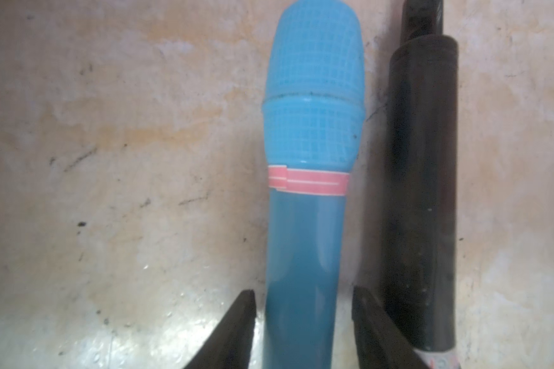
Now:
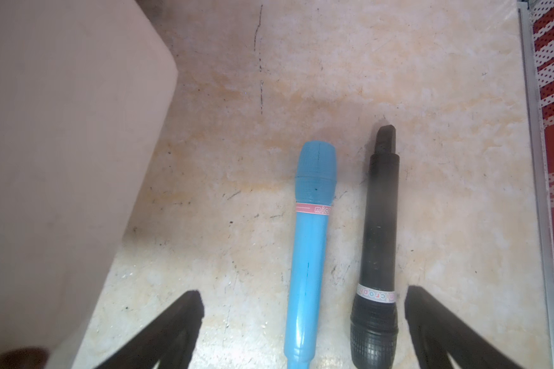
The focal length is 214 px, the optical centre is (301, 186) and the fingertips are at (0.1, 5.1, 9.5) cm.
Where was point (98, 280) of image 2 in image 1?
out of view
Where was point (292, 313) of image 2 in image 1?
out of view
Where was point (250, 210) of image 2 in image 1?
[128, 193]
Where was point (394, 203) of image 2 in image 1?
[452, 156]
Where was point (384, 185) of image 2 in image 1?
[429, 116]
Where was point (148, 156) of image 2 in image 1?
out of view
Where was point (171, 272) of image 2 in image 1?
out of view
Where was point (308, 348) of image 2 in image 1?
out of view
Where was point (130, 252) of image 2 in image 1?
out of view
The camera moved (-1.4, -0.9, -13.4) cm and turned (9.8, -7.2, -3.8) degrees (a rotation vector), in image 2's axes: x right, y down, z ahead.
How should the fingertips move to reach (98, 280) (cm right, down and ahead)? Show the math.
In image 1: out of view, so can't triangulate
Depth by eye ≈ 10.0 cm
Right of the camera ≈ -9.5 cm
Down from the camera ≈ 4.1 cm
Offset = (right, down, depth) - fingertips = (-9.5, 4.1, 10.0) - (0.1, 5.1, 9.5) = (-9.6, -1.0, 0.5) cm
Between the fingers? no
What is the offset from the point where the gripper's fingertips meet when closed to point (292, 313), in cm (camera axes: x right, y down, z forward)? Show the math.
In image 1: out of view, so can't triangulate
Depth by eye ≈ 20.4 cm
Right of the camera ≈ -0.9 cm
Down from the camera ≈ 11.3 cm
Offset = (right, down, depth) - fingertips = (-0.9, 11.3, 20.4) - (0.1, 5.1, 9.5) = (-1.0, 6.2, 10.9) cm
Between the fingers? no
